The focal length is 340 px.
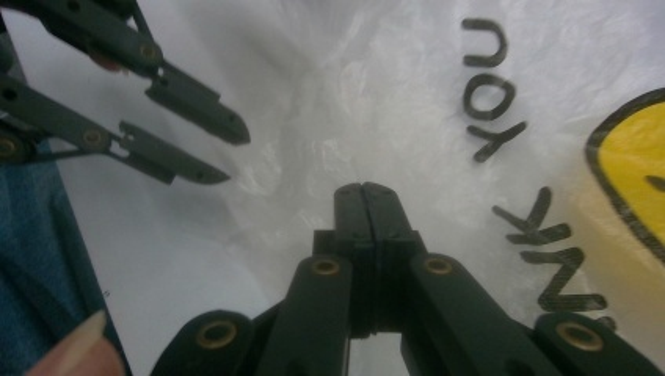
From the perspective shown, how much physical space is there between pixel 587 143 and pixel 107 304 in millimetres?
251

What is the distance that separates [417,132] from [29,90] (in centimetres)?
16.5

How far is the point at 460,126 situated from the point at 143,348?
190 millimetres

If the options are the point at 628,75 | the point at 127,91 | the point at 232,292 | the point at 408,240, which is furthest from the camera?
the point at 127,91

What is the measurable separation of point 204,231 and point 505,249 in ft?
0.478

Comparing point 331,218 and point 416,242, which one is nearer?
point 416,242

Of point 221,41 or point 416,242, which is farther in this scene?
point 221,41

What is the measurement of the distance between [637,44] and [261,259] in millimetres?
239

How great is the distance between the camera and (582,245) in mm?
151

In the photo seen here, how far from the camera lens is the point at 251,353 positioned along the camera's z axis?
0.053 meters

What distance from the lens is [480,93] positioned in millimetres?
190

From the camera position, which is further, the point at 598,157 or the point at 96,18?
the point at 598,157

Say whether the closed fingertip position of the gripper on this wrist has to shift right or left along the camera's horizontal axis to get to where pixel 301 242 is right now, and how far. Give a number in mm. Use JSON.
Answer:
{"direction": "left", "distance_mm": 24}

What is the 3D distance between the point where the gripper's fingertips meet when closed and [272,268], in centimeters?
7.1

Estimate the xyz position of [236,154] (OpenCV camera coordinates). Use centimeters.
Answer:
(-5.4, -1.9, 19.1)

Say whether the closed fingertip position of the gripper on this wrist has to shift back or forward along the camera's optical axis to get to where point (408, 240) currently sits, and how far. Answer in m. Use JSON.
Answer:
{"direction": "back", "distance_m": 0.033}

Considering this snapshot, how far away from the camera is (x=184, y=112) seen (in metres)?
0.149

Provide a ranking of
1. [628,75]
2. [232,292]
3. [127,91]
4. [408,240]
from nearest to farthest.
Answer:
[408,240] < [232,292] < [628,75] < [127,91]

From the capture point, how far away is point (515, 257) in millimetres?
152

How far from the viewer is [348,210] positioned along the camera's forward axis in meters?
0.096

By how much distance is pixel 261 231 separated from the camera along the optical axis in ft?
0.564

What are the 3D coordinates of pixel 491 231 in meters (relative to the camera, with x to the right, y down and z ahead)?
(0.075, 0.020, 0.159)

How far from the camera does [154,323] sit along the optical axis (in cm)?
15.9

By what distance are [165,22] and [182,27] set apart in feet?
0.049

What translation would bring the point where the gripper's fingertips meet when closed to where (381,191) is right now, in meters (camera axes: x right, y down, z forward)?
(0.008, -0.005, 0.001)

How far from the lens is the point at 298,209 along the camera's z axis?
175 millimetres

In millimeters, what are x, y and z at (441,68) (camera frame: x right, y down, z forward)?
(64, -71, 200)
